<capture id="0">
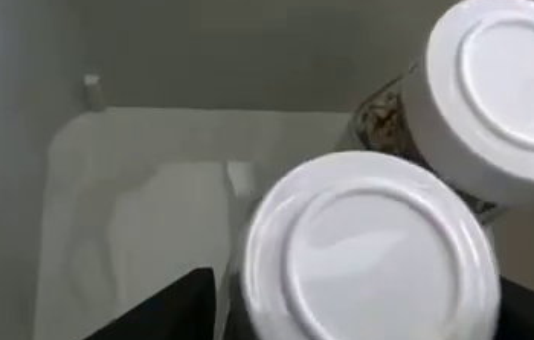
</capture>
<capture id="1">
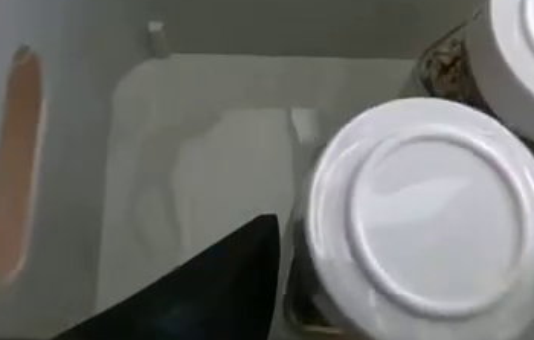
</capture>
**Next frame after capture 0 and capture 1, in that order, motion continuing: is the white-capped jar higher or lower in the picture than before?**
higher

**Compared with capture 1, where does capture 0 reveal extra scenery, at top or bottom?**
top

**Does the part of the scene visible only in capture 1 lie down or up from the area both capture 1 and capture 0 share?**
down

